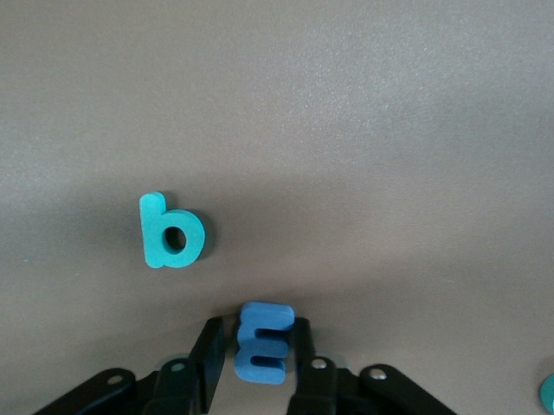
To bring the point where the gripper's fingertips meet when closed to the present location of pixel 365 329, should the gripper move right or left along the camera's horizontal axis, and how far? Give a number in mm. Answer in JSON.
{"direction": "right", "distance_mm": 51}

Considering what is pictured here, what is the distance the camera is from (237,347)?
15.6 centimetres

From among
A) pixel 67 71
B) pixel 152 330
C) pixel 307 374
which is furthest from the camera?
pixel 152 330

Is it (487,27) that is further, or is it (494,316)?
(494,316)

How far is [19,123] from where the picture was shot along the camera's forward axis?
13.5 cm

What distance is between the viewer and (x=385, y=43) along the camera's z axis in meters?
0.14

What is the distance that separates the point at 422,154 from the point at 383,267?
5.3cm

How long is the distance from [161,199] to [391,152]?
9.9cm

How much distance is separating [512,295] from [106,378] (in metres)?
0.17

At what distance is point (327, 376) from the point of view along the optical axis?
0.11m

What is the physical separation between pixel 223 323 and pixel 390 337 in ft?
0.26

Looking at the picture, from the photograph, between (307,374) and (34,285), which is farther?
(34,285)

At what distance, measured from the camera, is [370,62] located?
0.448 feet

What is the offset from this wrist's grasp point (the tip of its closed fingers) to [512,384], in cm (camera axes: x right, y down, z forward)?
(12.5, 2.4, 0.1)

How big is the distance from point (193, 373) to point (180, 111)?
100 mm

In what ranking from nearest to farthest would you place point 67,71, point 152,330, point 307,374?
1. point 307,374
2. point 67,71
3. point 152,330

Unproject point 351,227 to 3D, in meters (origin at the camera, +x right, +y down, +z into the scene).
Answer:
(0.031, 0.007, 0.148)

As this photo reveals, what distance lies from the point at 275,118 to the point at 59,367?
0.15m

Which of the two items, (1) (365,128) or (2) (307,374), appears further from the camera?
(1) (365,128)

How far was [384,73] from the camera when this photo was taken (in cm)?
13.7

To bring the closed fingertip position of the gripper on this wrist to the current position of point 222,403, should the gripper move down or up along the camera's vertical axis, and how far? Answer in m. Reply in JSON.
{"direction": "down", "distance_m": 0.030}

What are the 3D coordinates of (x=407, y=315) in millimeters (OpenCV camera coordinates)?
(60, 49, 156)

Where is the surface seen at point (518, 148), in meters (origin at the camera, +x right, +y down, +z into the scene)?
(0.104, -0.028, 0.145)

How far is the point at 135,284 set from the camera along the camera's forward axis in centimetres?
14.9

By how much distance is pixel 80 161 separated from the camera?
0.14 meters

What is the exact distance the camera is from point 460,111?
141 mm

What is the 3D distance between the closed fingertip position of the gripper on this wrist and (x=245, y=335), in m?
0.02
